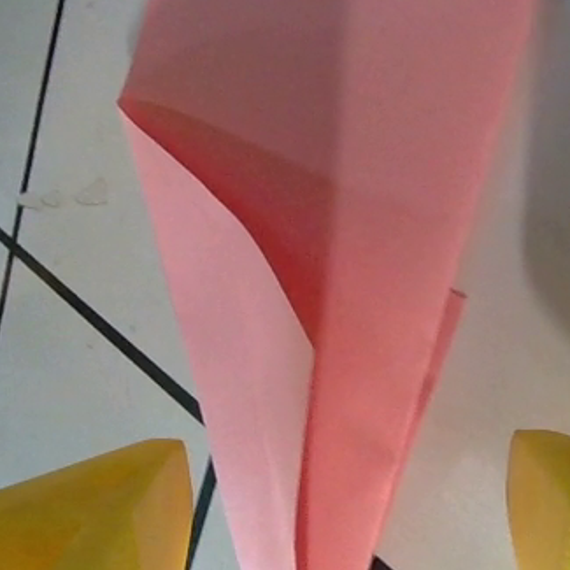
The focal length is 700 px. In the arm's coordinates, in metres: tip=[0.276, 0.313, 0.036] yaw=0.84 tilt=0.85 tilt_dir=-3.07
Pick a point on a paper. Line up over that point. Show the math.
Paper: at (365, 139)
Going straight down, the gripper lands at: (440, 437)
Gap right in the picture ≈ -0.012 m
Gap up in the picture ≈ 0.050 m
Picture right, in the arm's axes = (cos(yaw), sin(yaw)) = (cos(0.84), sin(0.84)) = (0.667, 0.745)
Picture up, in the arm's axes = (-sin(yaw), cos(yaw)) = (-0.745, 0.667)
Move = gap right × picture right + gap up × picture up = -0.012 × (0.667, 0.745) + 0.050 × (-0.745, 0.667) = (-0.045, 0.024) m
New position = tip + move = (0.276, 0.313) + (-0.045, 0.024) = (0.231, 0.337) m
Distance to move = √((-0.045)² + 0.024²) = 0.051 m
Lined up to begin with (within 0.02 m)? 0.051 ≥ 0.02, so no
